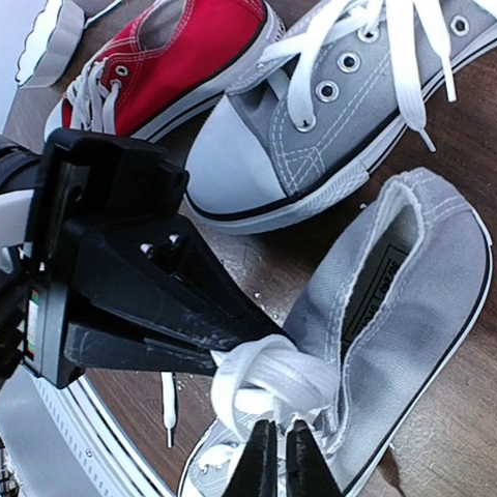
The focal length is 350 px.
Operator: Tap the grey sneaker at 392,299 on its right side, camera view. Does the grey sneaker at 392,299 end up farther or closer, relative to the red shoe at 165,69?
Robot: closer
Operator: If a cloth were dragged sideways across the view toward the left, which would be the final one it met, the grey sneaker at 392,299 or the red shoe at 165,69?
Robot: the red shoe
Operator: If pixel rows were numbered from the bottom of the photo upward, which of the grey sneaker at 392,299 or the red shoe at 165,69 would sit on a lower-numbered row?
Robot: the grey sneaker
